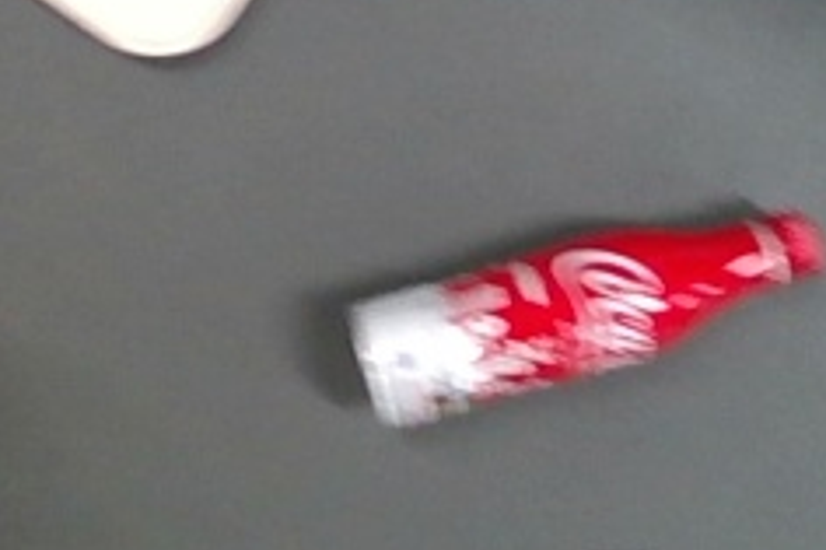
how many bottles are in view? just one
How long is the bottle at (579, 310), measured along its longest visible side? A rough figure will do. About 20 cm, I think.
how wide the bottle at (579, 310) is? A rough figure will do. About 5 cm across.
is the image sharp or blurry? blurry
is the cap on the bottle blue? no, it's red
